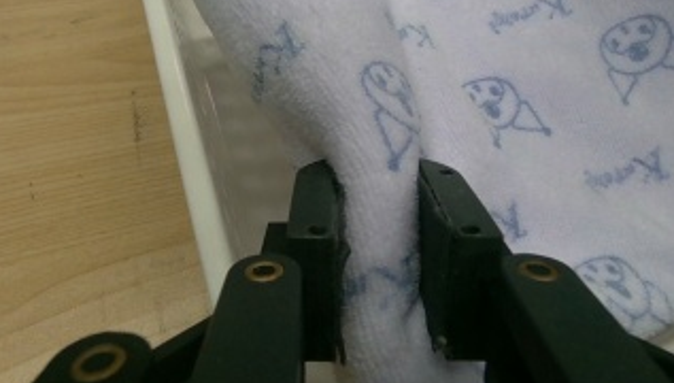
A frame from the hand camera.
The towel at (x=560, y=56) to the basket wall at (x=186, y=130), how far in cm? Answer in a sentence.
From the towel at (x=560, y=56) to the basket wall at (x=186, y=130) it is 13.3 centimetres.
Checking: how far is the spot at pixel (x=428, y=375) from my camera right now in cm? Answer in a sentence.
The estimated depth of the spot at pixel (x=428, y=375) from the camera is 9.1 centimetres.
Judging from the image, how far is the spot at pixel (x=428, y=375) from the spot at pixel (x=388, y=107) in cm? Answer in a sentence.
distance from the spot at pixel (x=428, y=375) to the spot at pixel (x=388, y=107) is roughly 5.3 centimetres
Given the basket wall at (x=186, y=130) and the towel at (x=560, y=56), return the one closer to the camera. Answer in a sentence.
In the depth comparison of the basket wall at (x=186, y=130) and the towel at (x=560, y=56), the closer one is the basket wall.
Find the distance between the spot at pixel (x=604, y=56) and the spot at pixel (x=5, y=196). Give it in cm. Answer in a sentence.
Taking depth into account, the spot at pixel (x=604, y=56) and the spot at pixel (x=5, y=196) are 23.3 centimetres apart.
